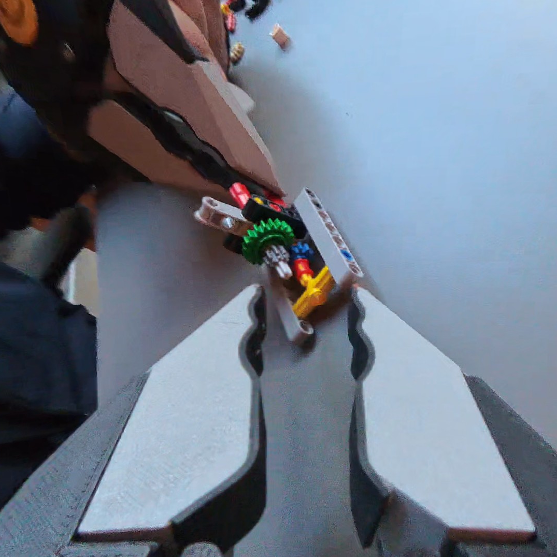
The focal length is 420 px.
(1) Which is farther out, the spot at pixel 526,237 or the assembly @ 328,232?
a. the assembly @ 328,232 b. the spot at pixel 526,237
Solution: a
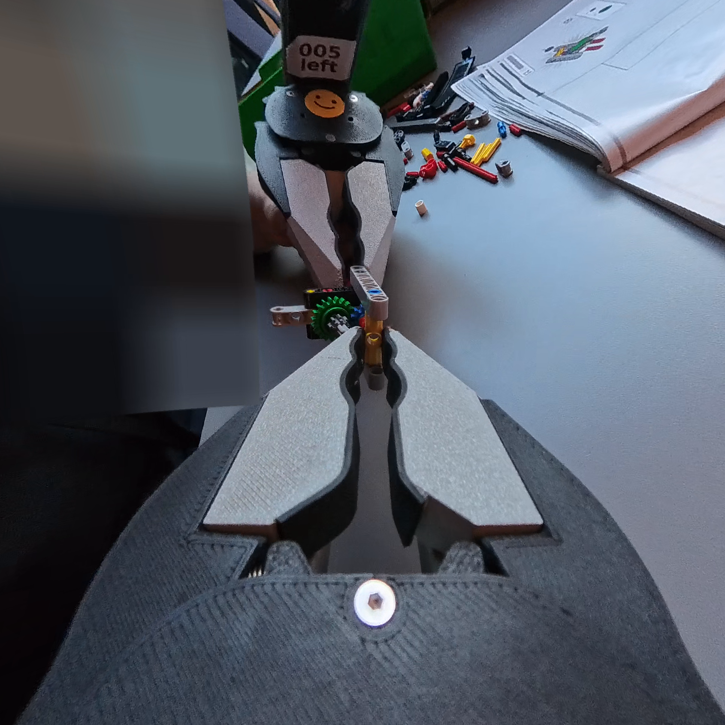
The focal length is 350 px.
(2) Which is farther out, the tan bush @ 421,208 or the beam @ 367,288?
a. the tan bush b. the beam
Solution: a
